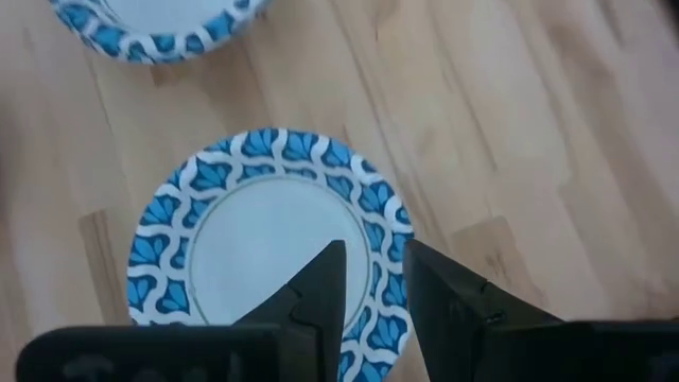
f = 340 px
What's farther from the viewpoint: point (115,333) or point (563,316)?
point (563,316)
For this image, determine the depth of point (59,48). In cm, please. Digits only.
28.6
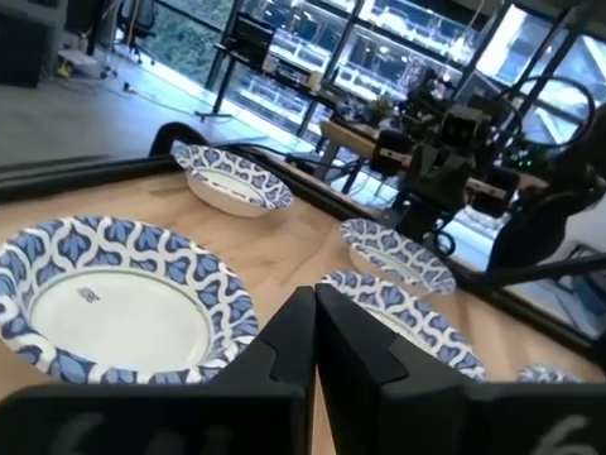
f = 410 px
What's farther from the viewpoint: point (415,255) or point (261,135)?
point (261,135)
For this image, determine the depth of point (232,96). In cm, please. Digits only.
497.6
